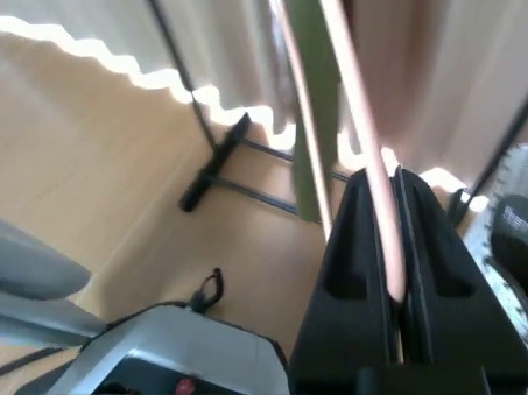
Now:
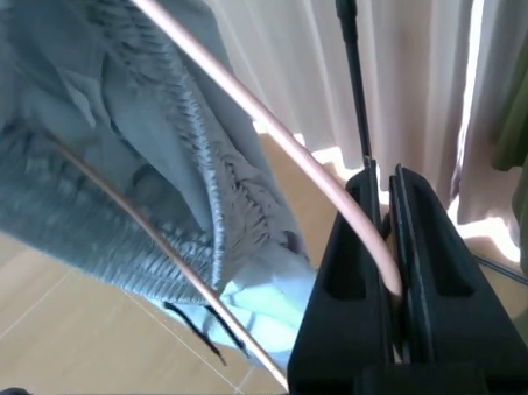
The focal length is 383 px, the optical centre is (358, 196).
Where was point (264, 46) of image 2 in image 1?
out of view
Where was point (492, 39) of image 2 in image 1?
out of view
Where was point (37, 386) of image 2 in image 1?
out of view
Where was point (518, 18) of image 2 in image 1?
out of view
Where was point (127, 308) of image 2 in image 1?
out of view
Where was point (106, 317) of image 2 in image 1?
out of view
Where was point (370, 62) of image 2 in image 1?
out of view
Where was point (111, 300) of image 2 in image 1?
out of view
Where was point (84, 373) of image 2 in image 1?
out of view
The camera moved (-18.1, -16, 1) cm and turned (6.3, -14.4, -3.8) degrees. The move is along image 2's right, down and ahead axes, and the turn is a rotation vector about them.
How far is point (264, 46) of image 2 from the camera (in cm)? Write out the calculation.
Match in image 1: out of view, so can't triangulate
Depth ≈ 97.1 cm
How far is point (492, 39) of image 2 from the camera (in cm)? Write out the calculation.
Match in image 1: out of view, so can't triangulate
Depth ≈ 68.3 cm
